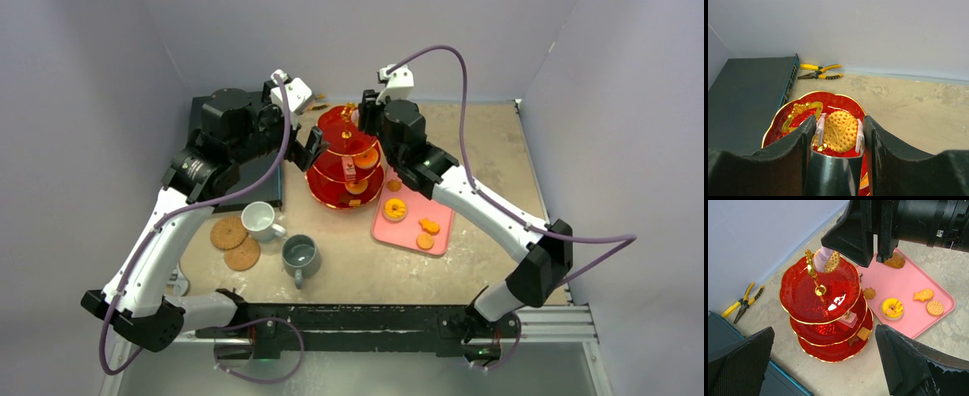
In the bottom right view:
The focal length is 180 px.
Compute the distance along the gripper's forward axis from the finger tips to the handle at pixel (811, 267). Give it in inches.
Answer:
5.2 inches
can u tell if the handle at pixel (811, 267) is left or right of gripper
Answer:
left
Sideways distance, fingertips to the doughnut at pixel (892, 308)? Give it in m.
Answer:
0.176 metres to the right
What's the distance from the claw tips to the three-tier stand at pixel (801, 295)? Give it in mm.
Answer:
209 millimetres
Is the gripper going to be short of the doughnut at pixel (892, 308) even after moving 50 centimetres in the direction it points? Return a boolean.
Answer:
false
